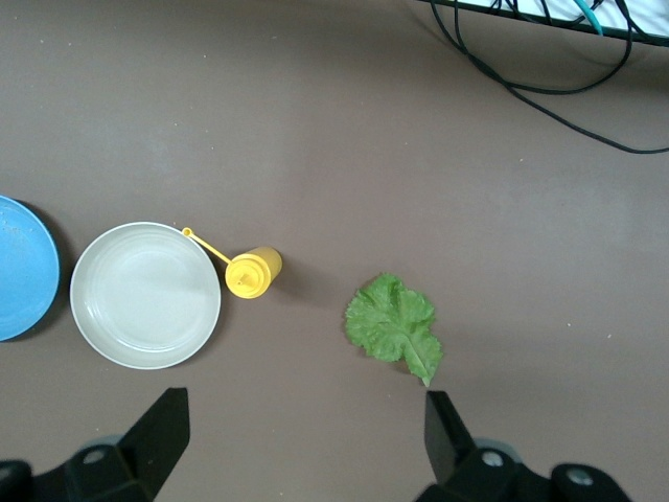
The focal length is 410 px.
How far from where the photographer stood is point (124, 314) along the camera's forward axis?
0.555 meters

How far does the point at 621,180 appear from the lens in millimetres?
578

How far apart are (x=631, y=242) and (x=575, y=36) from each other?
0.304 meters

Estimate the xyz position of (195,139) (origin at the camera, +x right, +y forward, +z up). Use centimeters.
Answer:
(-19.3, 55.0, 15.4)

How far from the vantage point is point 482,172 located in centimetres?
56.9

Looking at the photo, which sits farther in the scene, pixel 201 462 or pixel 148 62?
pixel 201 462

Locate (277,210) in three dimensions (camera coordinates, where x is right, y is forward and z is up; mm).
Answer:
(-82, 561, 58)

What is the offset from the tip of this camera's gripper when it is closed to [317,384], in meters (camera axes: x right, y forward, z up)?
(-0.018, 0.416, -0.129)

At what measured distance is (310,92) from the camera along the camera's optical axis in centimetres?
55.2

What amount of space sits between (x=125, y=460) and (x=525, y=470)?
0.108 m

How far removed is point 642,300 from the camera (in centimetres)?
59.0

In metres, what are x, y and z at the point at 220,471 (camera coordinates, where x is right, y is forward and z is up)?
(-0.170, 0.583, -0.317)

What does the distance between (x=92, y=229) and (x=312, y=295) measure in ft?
1.035

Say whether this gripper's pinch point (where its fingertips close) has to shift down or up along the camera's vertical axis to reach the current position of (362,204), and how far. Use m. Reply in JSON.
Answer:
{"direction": "up", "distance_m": 0.127}

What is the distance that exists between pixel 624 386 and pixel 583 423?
0.268ft

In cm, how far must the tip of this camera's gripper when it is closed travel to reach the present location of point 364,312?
40.7

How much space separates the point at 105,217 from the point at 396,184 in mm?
405

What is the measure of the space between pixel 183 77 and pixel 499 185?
1.512ft

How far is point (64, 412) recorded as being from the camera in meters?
0.568

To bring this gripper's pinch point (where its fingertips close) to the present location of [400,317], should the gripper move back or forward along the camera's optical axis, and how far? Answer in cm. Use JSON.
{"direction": "forward", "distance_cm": 40.3}

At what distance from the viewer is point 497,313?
58.4 centimetres

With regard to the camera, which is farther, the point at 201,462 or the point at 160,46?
the point at 201,462

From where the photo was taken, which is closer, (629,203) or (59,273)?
(59,273)

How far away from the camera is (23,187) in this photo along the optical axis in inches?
21.46

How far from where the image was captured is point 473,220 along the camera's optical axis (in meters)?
0.573
